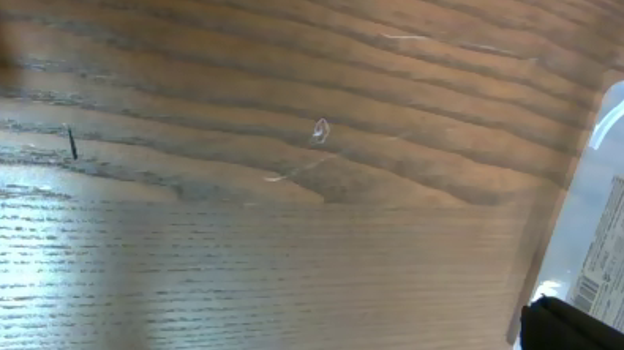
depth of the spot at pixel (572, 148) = 26.7 cm
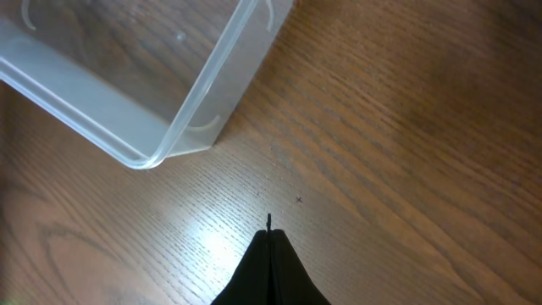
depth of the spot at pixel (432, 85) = 22.3 cm
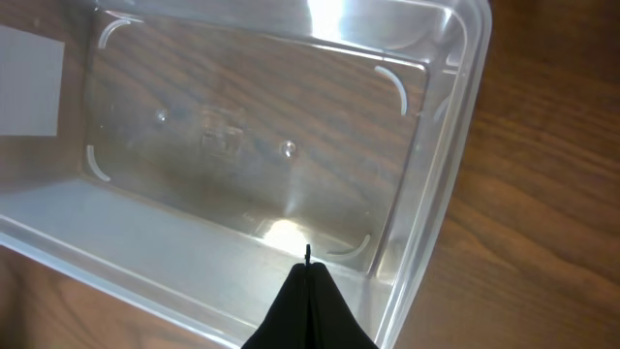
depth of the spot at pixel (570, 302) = 20.3 cm
